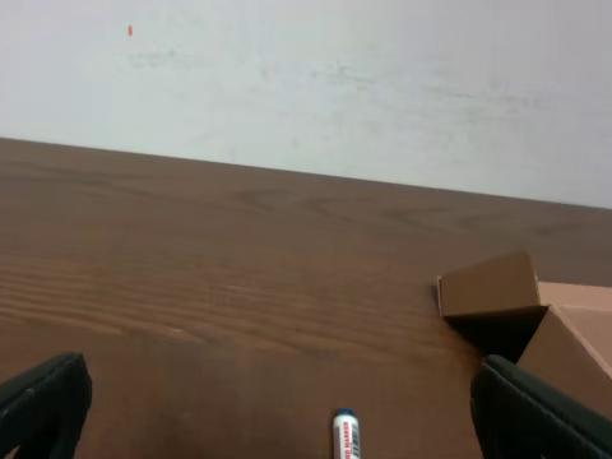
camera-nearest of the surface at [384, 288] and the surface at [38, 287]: the surface at [38, 287]
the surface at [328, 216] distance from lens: 52.1 cm
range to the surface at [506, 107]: 58.6 cm
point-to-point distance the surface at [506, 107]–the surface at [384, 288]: 34.9 cm
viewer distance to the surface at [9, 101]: 56.2 cm
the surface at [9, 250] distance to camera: 37.3 cm
